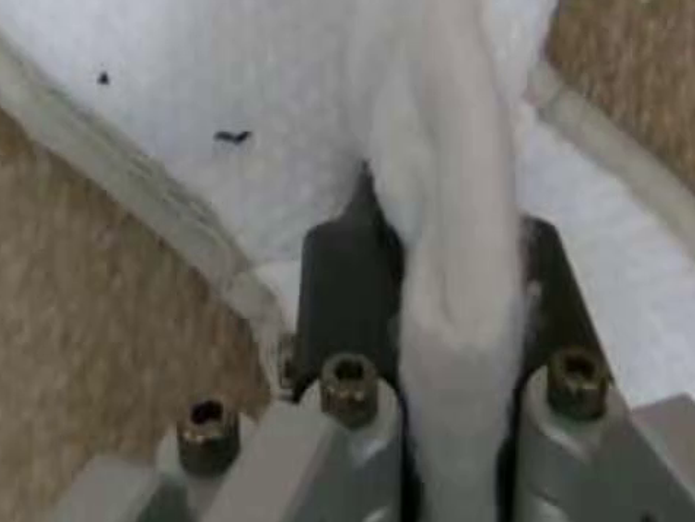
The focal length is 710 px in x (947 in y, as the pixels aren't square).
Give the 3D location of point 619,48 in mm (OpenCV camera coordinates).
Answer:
(53, -31, 139)

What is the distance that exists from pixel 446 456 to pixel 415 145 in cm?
3.5

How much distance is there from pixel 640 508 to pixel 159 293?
91 millimetres

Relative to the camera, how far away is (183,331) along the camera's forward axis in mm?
137

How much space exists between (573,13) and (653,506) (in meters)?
0.085

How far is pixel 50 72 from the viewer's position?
12.4cm

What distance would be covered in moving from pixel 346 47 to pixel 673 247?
6.7cm

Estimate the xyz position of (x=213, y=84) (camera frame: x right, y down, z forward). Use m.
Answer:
(-0.023, -0.023, 0.125)

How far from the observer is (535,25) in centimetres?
11.7

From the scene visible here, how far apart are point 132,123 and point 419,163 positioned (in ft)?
0.172

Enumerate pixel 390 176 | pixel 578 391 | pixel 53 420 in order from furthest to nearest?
pixel 53 420, pixel 390 176, pixel 578 391

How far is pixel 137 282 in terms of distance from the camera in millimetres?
137

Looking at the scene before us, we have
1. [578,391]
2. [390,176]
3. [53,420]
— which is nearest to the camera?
[578,391]

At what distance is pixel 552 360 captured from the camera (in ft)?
0.301

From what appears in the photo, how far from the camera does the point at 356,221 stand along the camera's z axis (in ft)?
0.385

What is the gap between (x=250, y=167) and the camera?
0.126m

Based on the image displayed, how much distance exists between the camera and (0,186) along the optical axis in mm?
136

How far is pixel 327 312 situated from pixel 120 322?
5.3 centimetres

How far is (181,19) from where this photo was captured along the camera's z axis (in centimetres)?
12.4

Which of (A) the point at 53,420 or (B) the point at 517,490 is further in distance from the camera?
(A) the point at 53,420

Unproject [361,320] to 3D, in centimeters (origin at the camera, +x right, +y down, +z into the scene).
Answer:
(0.2, 0.6, 10.2)

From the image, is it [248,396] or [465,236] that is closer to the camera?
[465,236]
